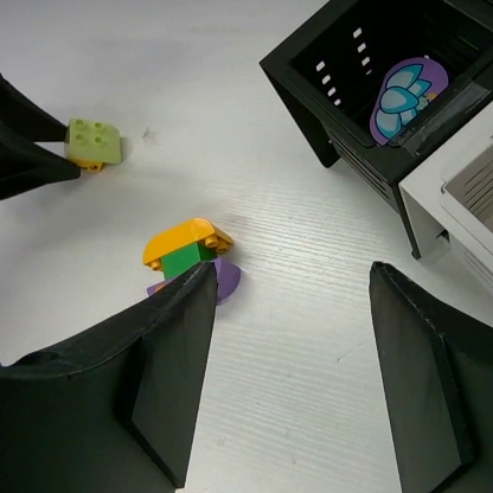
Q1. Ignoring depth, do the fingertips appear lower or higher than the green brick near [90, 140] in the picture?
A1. lower

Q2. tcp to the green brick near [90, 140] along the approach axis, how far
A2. 234 millimeters

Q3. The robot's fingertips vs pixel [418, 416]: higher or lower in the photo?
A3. higher

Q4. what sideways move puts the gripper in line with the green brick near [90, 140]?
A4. 181 millimeters left

